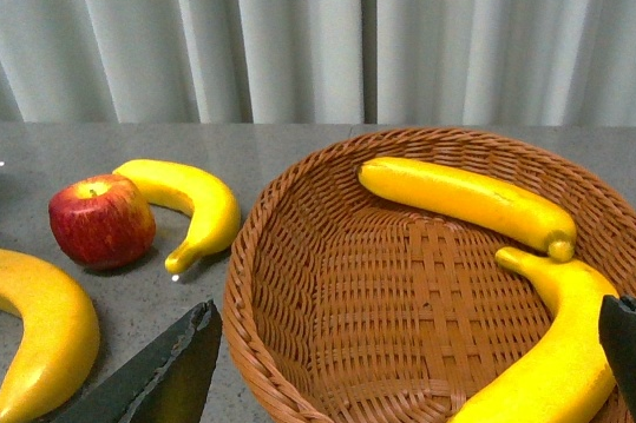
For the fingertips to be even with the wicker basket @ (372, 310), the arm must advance 16.1 centimetres.
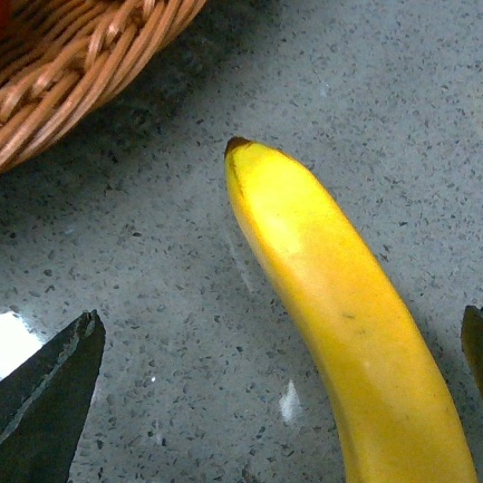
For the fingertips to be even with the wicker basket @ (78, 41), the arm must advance 5.1 centimetres.
